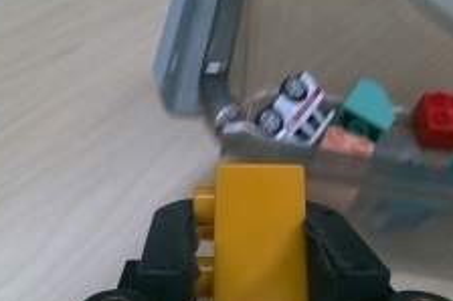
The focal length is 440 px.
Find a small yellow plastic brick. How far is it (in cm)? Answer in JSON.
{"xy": [261, 261], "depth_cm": 9.1}
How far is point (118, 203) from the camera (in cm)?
28.2
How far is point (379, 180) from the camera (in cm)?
14.7
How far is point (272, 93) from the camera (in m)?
0.32
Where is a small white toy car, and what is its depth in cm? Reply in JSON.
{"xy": [294, 120], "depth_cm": 26.2}
